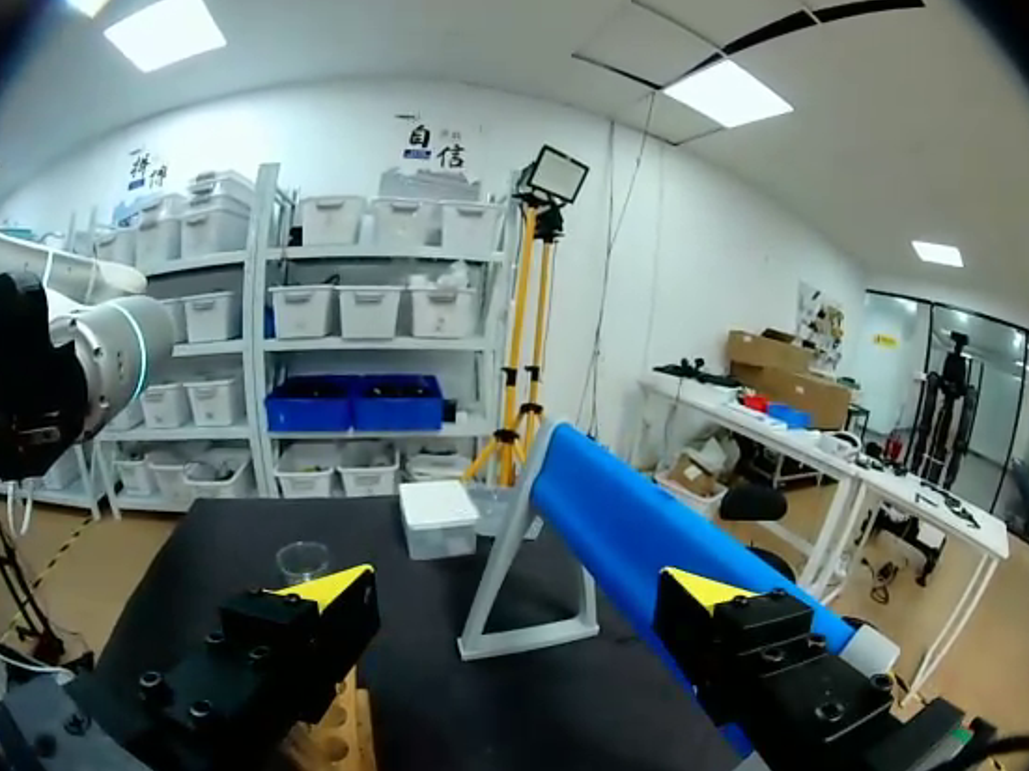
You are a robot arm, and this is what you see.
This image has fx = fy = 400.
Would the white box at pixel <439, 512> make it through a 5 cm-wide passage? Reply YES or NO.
NO
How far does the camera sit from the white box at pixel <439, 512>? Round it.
Approximately 56 cm
